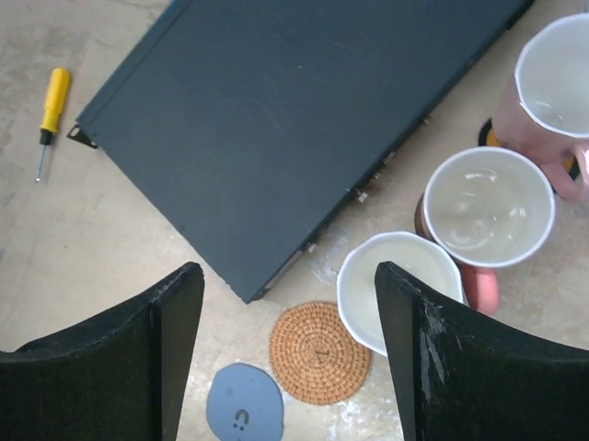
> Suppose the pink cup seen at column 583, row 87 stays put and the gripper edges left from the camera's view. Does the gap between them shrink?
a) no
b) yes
a)
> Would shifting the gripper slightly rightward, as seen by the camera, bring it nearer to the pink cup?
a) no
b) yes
b)
